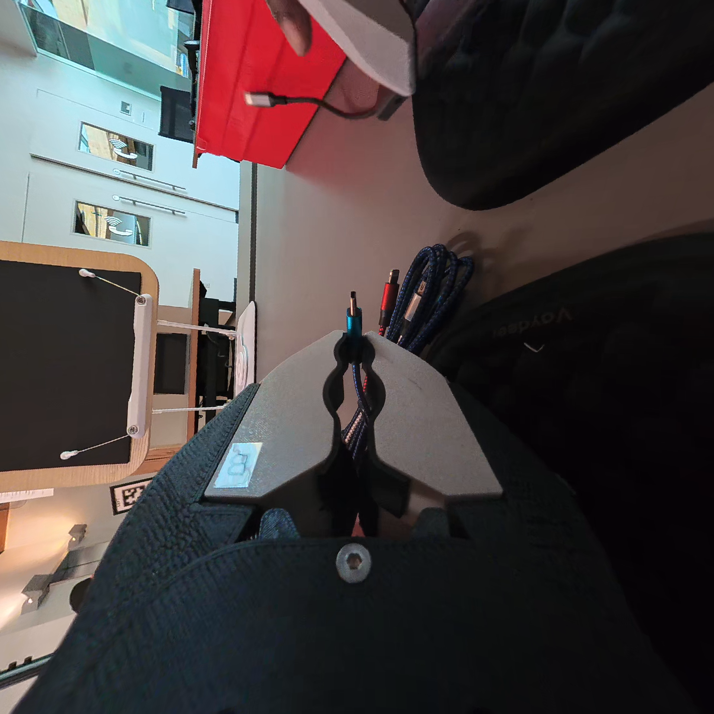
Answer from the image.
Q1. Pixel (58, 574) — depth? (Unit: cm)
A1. around 410.5 cm

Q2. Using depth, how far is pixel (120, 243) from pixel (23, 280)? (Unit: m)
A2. around 4.725 m

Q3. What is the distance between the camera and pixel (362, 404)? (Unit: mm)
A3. around 137 mm

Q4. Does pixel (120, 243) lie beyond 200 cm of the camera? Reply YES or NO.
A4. YES

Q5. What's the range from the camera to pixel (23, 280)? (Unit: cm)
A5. around 42.1 cm

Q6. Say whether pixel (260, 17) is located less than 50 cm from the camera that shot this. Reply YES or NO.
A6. YES

